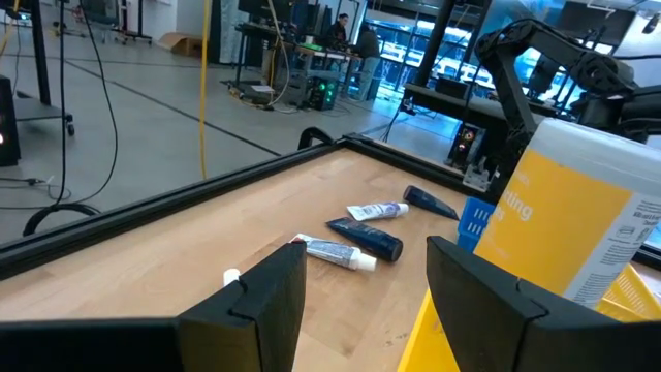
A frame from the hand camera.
As viewed by the camera, the yellow slotted plastic basket near (426, 354) sits, relative to the gripper fingers, on the right.
For the small white tube near (384, 210) to end up where the yellow slotted plastic basket near (426, 354) is, the camera-frame move is 4 mm right, 115 mm down and 214 mm back.
